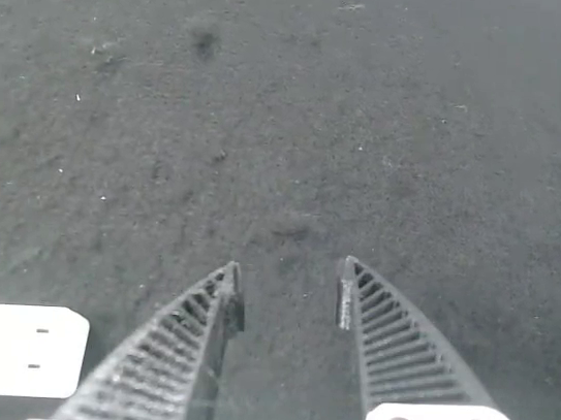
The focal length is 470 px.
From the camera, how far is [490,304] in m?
0.189

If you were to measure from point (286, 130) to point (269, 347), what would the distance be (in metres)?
0.105

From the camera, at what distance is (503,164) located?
8.71 inches

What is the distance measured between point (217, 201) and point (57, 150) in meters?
0.082

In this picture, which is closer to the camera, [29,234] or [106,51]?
[29,234]

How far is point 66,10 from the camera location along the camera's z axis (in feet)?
0.886

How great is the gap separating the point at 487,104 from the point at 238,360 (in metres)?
0.175

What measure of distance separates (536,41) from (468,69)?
47 millimetres

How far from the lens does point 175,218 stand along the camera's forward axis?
0.680ft

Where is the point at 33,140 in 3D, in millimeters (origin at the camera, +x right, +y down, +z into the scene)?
(-117, -33, 227)

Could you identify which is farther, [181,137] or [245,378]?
[181,137]

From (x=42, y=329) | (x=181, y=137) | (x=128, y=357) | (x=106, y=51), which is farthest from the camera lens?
(x=106, y=51)

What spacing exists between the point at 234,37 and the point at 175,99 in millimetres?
52

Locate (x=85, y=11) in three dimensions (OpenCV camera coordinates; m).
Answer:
(-0.110, -0.112, 0.269)

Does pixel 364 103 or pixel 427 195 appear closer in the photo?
pixel 427 195

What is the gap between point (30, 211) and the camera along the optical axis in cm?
20.9

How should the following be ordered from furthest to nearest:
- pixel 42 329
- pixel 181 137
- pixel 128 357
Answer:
pixel 181 137
pixel 42 329
pixel 128 357

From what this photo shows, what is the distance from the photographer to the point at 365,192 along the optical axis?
8.42 inches

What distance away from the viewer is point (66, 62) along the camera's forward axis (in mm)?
251

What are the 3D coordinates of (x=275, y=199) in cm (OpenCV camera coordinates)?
(-0.2, -0.5, 21.2)

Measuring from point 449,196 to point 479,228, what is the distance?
0.019 metres

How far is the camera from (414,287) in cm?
19.2

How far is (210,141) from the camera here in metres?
0.227
